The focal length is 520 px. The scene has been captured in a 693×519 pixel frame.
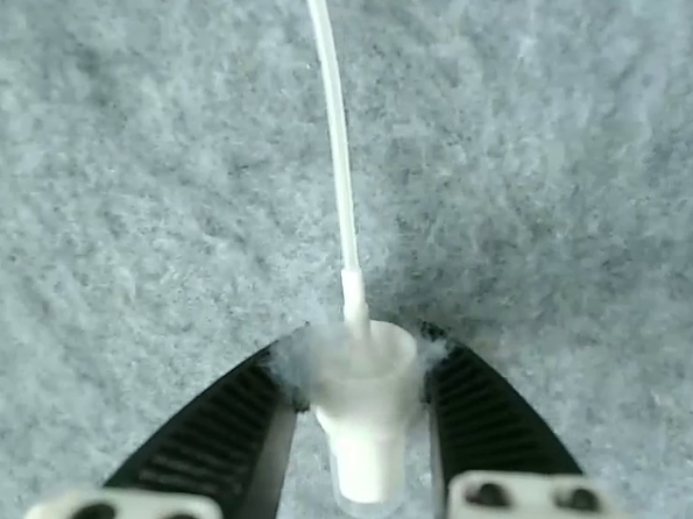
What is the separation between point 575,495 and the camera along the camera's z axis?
76 millimetres

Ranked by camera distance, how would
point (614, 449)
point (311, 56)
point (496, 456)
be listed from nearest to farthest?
point (496, 456), point (311, 56), point (614, 449)

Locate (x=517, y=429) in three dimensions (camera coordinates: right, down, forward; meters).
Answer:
(0.030, 0.030, 0.093)

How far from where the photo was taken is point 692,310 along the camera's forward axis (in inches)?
4.71

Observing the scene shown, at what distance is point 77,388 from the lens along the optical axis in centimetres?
15.4

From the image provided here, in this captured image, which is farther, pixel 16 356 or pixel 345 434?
pixel 16 356

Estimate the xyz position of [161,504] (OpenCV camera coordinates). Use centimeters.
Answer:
(-2.6, 3.5, 7.4)

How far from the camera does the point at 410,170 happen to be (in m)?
0.12

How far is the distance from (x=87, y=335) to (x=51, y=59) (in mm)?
72

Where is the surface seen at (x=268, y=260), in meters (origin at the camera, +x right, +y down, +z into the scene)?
(-0.019, 0.000, 0.129)

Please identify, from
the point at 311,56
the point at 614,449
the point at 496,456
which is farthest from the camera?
the point at 614,449

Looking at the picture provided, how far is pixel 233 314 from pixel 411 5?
83 millimetres

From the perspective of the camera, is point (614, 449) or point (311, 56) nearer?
point (311, 56)

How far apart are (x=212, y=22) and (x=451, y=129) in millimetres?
54

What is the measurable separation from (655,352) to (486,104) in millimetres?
71

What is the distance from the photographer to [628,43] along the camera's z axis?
3.97 inches

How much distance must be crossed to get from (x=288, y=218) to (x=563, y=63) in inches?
2.60

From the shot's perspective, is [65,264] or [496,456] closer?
[496,456]

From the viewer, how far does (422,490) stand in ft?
0.50

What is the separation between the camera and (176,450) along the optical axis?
0.09m

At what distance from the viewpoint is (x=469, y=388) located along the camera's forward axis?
106 mm

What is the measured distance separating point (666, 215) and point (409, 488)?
98 mm

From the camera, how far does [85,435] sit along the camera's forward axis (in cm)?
16.1
